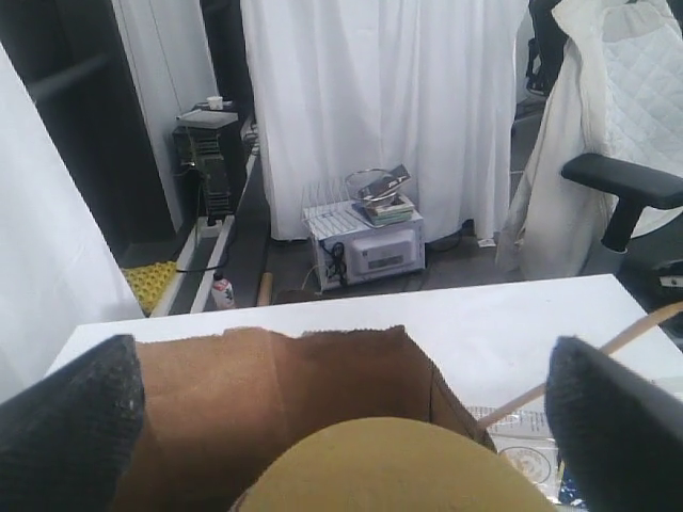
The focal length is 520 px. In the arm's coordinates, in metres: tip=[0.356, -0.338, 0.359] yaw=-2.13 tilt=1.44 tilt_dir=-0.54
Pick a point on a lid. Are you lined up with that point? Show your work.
Lid: pixel (395, 469)
Where the gripper would land if lowered straight down: (370, 485)
Gap right in the picture: about 0.006 m
Gap up in the picture: about 0.005 m
Picture right, in the arm's axes = (cos(yaw), sin(yaw)) = (cos(-2.13), sin(-2.13)) = (-0.531, -0.848)
Picture up, in the arm's axes = (-sin(yaw), cos(yaw)) = (0.848, -0.531)
Move = gap right * picture right + gap up * picture up = 0.006 * (-0.531, -0.848) + 0.005 * (0.848, -0.531) = (0.001, -0.008) m
Target = tip + move = (0.356, -0.338) + (0.001, -0.008) = (0.357, -0.346) m
Length of the move = sqrt(0.001^2 + (-0.008)^2) = 0.008 m
Lined up (within 0.02 m)? 0.008 < 0.02, so yes
